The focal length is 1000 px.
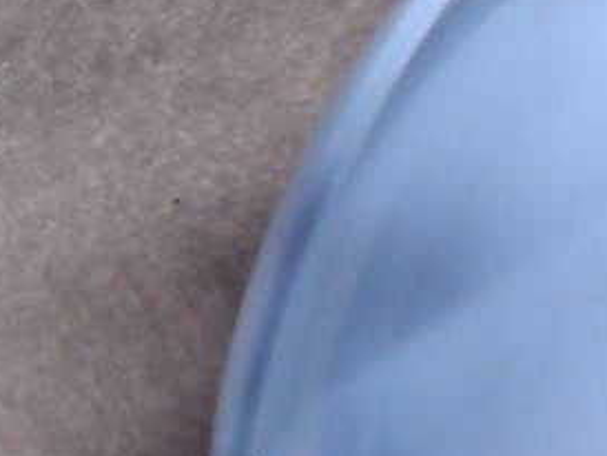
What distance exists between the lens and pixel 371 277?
0.469ft

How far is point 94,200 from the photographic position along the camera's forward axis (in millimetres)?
175

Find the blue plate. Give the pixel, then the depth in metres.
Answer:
[597,297], 0.163 metres

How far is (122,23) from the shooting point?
0.178 m

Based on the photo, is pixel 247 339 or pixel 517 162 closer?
pixel 247 339

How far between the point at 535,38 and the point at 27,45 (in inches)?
3.34

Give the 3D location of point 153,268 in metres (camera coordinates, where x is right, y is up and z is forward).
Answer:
(-0.027, -0.007, 0.178)

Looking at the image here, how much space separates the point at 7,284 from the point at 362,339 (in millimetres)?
65

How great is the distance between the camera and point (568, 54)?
150 mm

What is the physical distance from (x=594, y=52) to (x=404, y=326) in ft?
0.161

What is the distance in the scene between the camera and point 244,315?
110mm

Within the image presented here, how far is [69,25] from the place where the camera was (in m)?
0.175

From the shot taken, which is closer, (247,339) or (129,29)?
(247,339)

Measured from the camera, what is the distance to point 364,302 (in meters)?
0.143

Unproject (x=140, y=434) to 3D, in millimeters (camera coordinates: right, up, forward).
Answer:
(-29, -37, 175)

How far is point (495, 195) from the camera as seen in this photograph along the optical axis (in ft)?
0.495

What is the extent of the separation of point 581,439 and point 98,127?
0.318 ft
